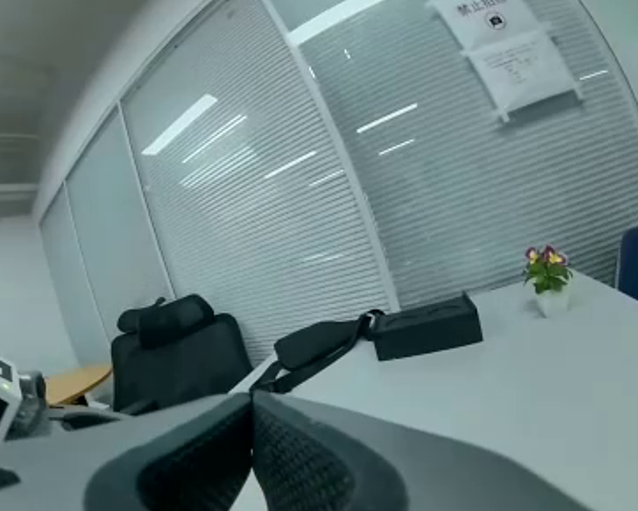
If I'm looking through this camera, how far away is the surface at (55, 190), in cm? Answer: Roughly 163.4 cm.
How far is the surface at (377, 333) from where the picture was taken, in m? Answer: Roughly 0.625 m from the viewpoint.
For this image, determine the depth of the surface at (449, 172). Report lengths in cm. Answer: I'd say 81.4 cm.
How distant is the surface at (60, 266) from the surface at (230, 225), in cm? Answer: Close to 220.0 cm.
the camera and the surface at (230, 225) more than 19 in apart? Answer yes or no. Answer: yes
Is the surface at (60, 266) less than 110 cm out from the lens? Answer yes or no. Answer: no
